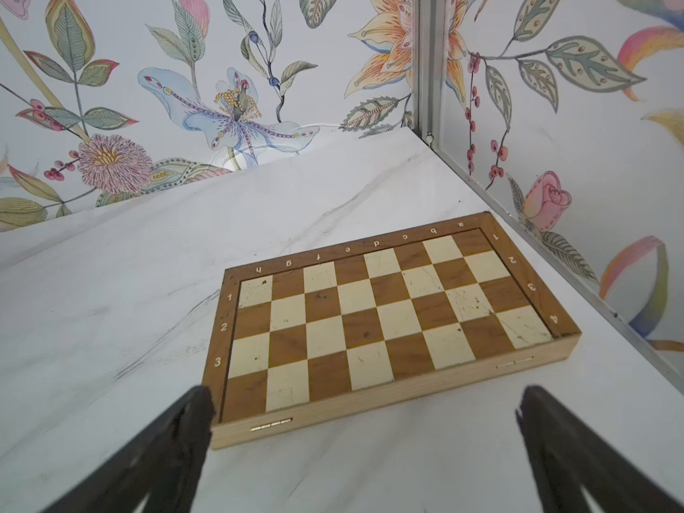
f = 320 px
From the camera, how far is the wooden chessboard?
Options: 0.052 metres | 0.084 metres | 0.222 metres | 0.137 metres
0.222 metres
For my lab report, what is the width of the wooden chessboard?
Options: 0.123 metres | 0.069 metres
0.123 metres
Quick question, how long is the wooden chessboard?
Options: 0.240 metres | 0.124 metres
0.240 metres
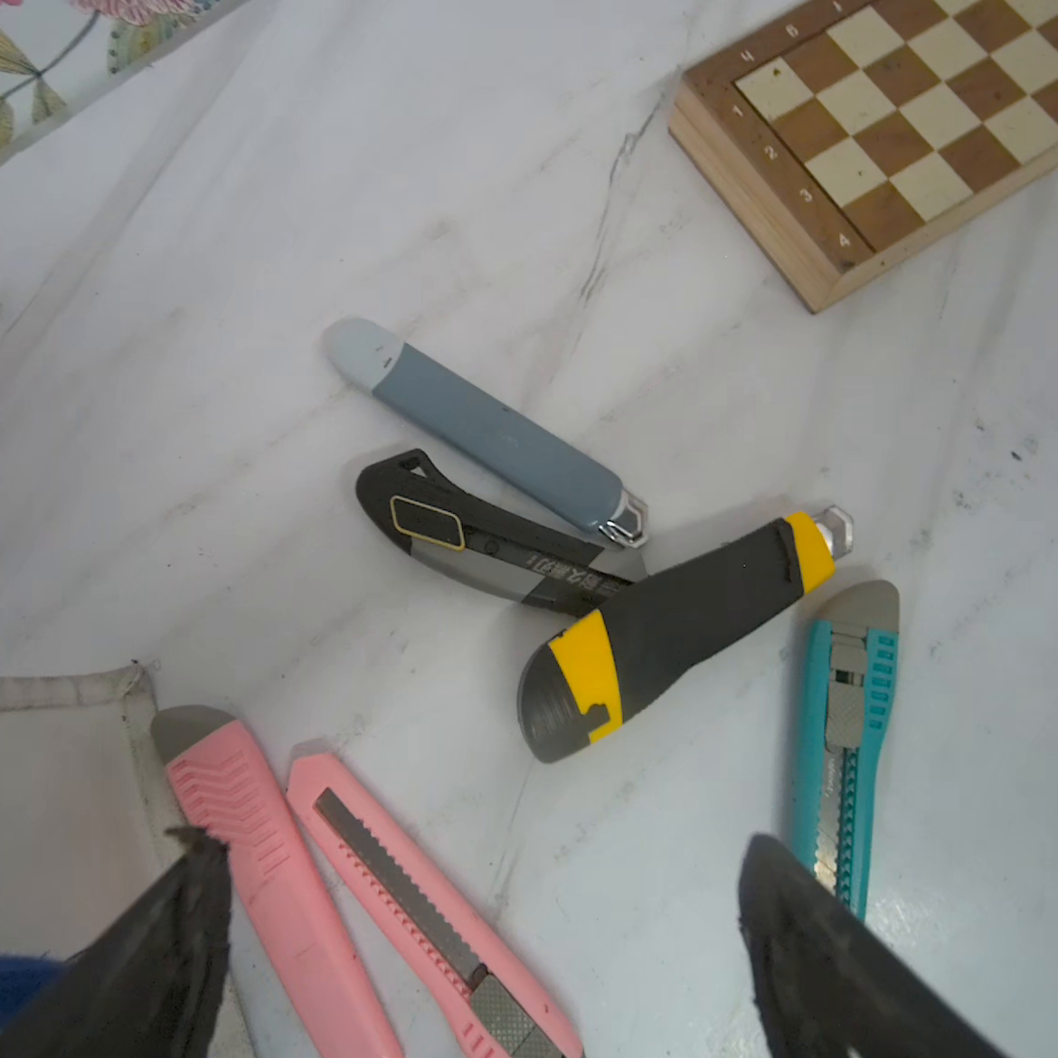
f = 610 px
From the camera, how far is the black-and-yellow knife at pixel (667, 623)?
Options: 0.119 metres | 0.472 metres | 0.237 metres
0.237 metres
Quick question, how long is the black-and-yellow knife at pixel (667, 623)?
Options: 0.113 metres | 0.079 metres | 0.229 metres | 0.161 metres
0.161 metres
